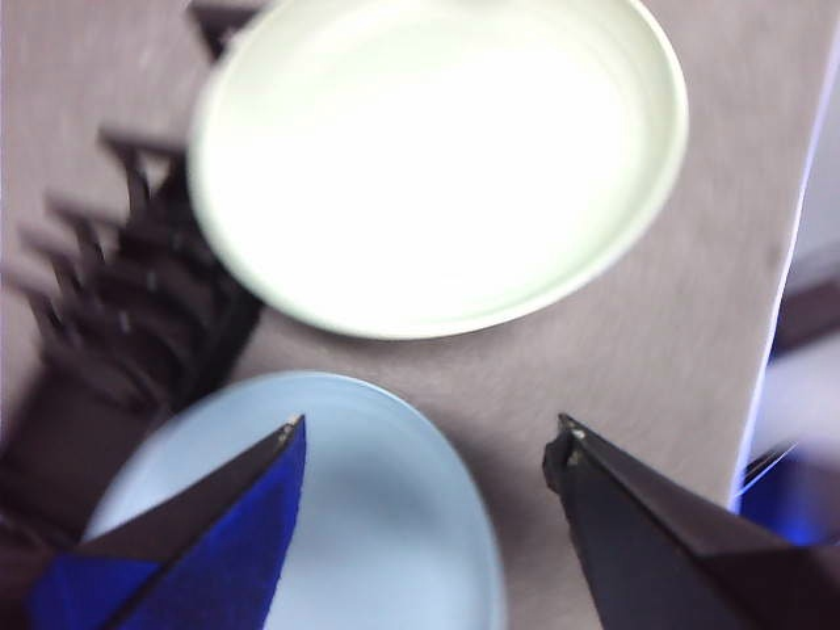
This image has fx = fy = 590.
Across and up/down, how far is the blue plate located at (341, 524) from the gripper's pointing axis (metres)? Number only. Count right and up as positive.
[-0.044, -0.127]
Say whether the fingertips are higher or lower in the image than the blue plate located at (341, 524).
higher
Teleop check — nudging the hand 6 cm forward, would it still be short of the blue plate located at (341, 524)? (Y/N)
Y
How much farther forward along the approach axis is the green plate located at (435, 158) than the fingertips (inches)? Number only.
8.4
